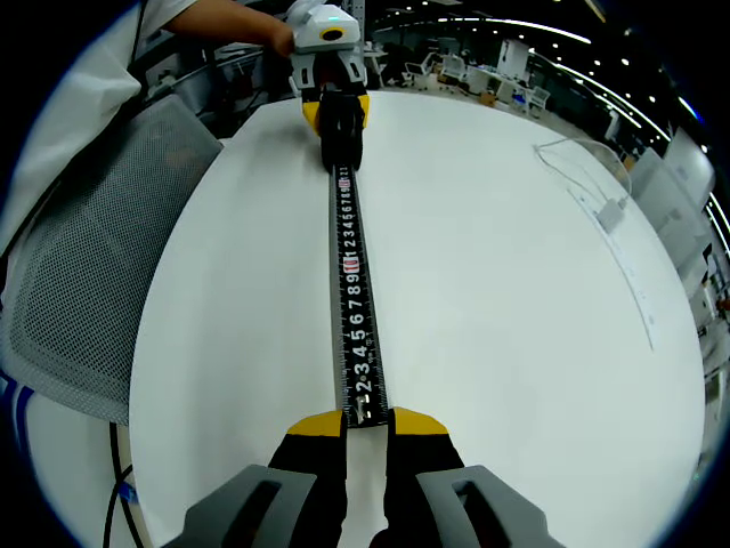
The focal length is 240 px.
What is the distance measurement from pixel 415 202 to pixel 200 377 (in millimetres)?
235

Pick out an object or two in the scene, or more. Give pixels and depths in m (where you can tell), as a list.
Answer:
- mesh chair [92, 263]
- blade [355, 297]: 0.155 m

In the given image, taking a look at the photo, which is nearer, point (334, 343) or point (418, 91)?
point (334, 343)

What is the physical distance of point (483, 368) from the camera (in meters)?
0.145

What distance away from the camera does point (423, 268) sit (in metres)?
0.181

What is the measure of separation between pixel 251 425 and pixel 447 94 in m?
4.144

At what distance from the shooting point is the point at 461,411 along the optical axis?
13.1 centimetres

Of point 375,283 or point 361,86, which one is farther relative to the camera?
point 361,86

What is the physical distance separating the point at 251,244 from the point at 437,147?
0.268 metres

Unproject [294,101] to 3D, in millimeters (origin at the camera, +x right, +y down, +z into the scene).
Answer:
(-177, -454, 430)

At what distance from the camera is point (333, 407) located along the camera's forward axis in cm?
13.1

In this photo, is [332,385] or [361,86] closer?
[332,385]

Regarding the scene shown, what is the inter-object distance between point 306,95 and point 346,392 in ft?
1.062

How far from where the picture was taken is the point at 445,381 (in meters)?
0.141

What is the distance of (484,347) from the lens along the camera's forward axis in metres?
0.152

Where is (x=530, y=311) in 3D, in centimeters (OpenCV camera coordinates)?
(13.5, 1.8, 16.8)

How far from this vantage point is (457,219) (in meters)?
0.211

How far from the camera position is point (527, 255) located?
19.7 cm
